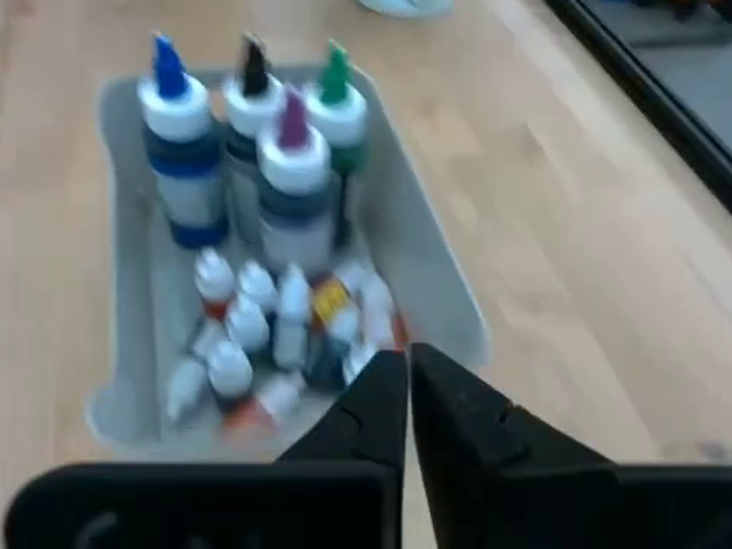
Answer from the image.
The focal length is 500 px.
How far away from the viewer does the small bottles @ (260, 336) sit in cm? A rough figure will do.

Estimated at 23 cm.

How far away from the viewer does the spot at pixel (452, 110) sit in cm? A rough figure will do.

Estimated at 39 cm.

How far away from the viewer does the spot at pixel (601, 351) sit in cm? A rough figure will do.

Estimated at 28 cm.

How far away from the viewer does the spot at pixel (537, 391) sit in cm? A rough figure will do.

Estimated at 26 cm.

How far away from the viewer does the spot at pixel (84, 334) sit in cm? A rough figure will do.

Estimated at 25 cm.

